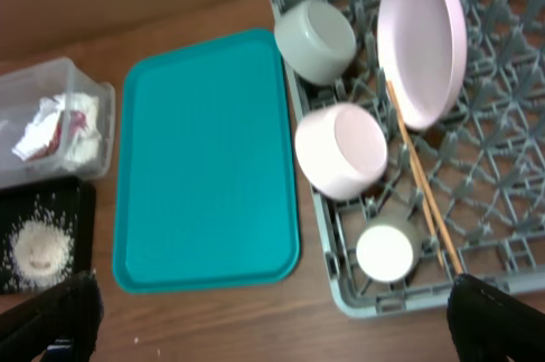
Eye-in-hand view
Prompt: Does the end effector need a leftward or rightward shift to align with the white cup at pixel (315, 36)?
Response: right

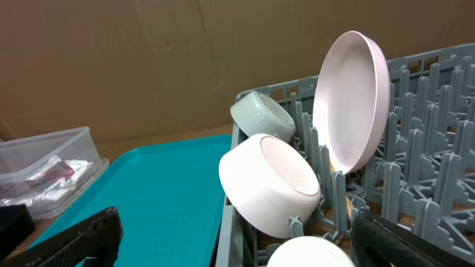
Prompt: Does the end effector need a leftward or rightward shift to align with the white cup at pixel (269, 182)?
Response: right

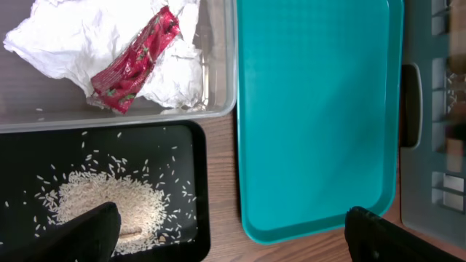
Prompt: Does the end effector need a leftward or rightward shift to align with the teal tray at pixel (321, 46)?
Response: right

